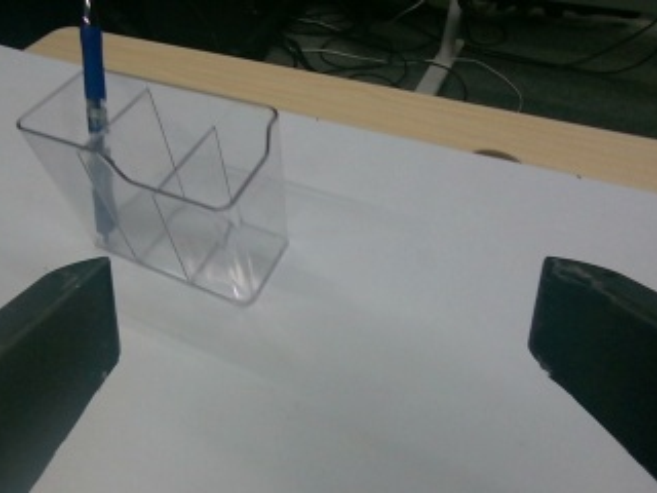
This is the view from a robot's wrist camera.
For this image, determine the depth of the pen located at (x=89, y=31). The pen located at (x=89, y=31) appears at a camera distance of 24.0 centimetres.
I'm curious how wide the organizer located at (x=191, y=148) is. The span of the organizer located at (x=191, y=148) from edge to edge is 13.6 centimetres.
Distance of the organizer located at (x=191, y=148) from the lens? The distance between the lens and the organizer located at (x=191, y=148) is 26.5 centimetres.
